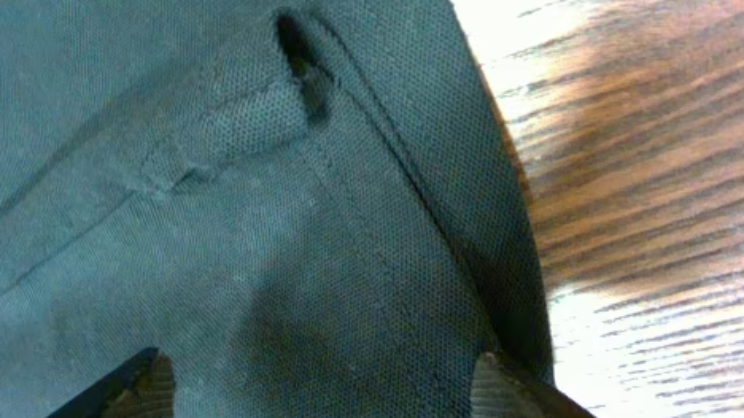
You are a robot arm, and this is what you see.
[INFO] L/R offset from the fingertips to the cloth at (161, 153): Left by 4.2 cm
[INFO] the cloth depth value: 13.3 cm
